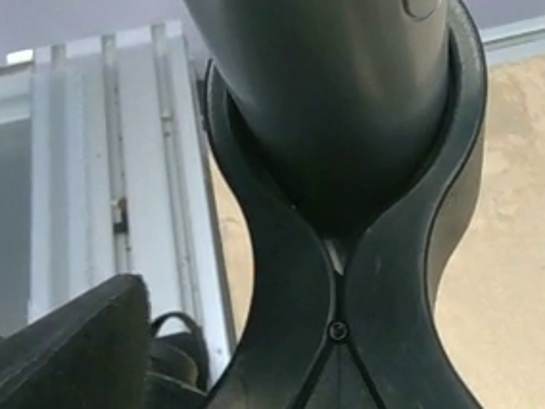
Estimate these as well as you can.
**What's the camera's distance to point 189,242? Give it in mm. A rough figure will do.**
About 412 mm

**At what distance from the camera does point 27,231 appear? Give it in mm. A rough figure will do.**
About 432 mm

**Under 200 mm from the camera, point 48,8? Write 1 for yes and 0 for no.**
0

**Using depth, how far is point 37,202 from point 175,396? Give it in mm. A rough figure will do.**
About 246 mm

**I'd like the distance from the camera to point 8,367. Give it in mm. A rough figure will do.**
About 104 mm

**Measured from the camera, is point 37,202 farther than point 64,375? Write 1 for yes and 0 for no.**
1

